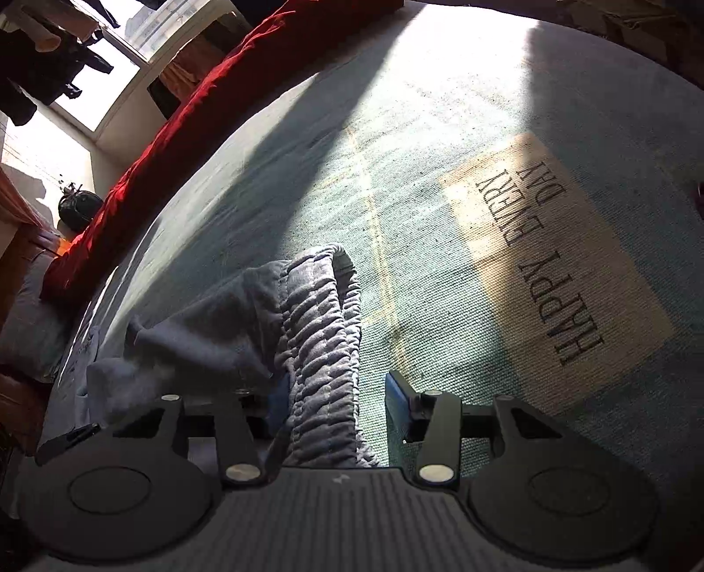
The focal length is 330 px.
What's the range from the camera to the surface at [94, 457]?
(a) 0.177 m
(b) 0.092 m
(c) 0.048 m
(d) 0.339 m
c
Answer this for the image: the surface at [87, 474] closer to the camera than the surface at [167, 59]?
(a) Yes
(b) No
a
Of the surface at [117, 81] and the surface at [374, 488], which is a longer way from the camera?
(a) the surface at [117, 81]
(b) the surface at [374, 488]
a
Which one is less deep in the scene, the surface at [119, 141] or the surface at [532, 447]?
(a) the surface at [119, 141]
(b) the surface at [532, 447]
b
